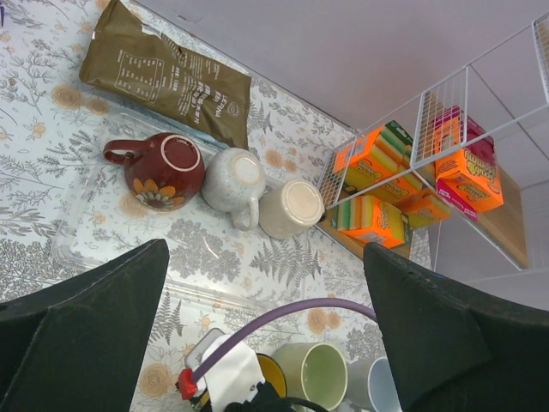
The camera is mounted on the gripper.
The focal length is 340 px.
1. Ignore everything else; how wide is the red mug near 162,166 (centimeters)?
11.2
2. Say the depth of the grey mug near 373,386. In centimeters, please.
53.3
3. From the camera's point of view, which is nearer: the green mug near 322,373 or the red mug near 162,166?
red mug
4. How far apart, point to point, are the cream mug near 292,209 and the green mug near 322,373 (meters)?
0.258
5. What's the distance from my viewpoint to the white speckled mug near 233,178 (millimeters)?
490
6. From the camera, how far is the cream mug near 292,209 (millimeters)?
533
